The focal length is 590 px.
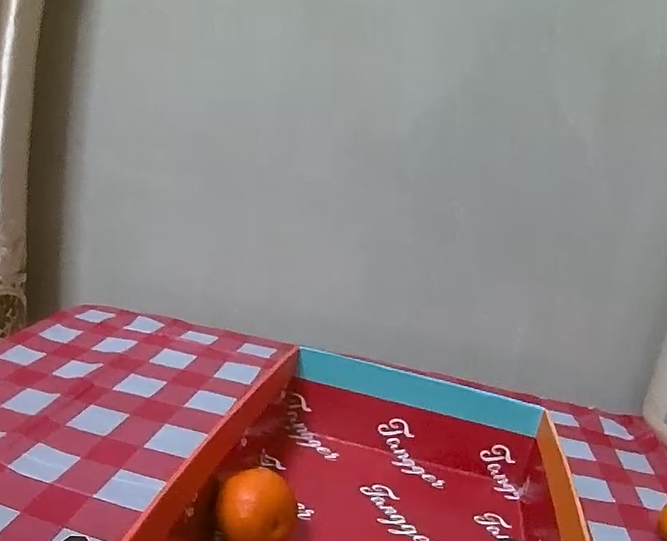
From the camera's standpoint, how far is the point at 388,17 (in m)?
0.54

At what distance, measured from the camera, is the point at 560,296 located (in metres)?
0.55

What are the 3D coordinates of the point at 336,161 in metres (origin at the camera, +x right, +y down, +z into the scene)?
(0.003, -0.106, 0.566)

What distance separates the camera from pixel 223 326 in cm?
60.7

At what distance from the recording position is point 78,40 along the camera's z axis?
0.58 meters

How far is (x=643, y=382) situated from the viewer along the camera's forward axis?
0.55 meters

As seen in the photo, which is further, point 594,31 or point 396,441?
point 594,31

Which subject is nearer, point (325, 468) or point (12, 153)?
point (325, 468)

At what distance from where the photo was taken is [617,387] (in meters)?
0.55

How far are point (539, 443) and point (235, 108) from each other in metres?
0.42

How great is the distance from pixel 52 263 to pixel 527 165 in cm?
51.4

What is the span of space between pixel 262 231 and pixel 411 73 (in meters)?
0.21

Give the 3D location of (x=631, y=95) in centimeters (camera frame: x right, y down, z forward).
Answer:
(28.6, -18.2, 51.1)

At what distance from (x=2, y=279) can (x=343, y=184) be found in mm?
361

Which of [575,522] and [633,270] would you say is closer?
[575,522]

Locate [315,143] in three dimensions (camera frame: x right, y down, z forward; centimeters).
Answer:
(-1.6, -12.3, 56.6)

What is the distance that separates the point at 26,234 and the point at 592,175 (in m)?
0.60

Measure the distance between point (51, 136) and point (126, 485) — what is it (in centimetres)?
46.8

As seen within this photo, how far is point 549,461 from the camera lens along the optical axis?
29.6 centimetres

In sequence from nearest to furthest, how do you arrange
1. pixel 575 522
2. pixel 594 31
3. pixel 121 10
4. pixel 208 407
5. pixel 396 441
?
1. pixel 575 522
2. pixel 396 441
3. pixel 208 407
4. pixel 594 31
5. pixel 121 10

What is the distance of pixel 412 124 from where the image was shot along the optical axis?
1.806ft

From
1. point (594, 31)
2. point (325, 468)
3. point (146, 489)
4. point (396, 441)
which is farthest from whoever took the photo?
point (594, 31)

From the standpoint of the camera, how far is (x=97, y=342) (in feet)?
1.55
